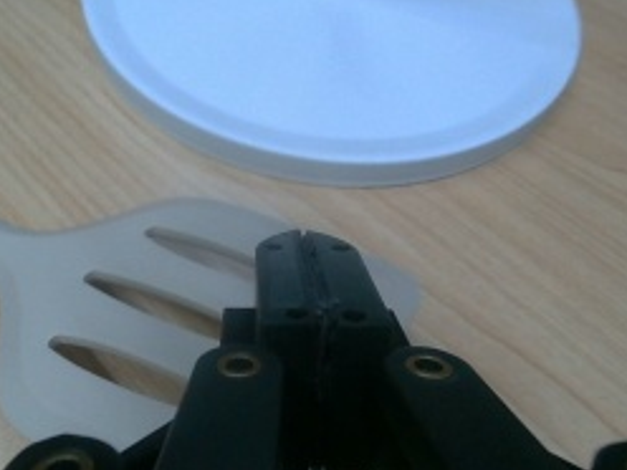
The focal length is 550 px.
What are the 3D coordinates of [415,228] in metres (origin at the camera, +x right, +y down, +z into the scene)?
(0.033, -0.002, 0.188)

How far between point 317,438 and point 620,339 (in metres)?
0.131

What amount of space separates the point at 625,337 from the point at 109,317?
5.99 inches

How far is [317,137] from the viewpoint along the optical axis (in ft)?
0.628

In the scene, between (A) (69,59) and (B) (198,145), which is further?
(A) (69,59)

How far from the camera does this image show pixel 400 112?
204 millimetres

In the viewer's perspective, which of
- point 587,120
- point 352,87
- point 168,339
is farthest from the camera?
point 587,120

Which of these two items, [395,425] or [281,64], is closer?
[395,425]

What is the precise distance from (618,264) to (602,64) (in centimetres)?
10.3

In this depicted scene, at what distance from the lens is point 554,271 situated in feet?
0.612

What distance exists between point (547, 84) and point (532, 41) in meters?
0.027

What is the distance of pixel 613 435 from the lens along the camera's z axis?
6.24 inches

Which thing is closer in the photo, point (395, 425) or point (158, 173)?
point (395, 425)

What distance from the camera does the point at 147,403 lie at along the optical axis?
118mm

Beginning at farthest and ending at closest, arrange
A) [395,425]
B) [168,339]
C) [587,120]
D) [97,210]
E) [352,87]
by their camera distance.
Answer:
[587,120] > [352,87] > [97,210] > [168,339] > [395,425]

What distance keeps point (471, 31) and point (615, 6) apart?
3.54 inches

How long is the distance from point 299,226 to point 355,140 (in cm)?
3.7

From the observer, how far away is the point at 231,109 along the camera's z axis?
7.65 inches

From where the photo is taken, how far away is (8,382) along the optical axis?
13.5cm

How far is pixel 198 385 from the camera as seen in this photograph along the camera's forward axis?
2.63 inches

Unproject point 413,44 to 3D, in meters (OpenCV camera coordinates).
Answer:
(0.039, -0.075, 0.226)

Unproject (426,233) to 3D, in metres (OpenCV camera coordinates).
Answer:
(0.036, 0.000, 0.188)

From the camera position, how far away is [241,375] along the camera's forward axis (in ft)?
0.230
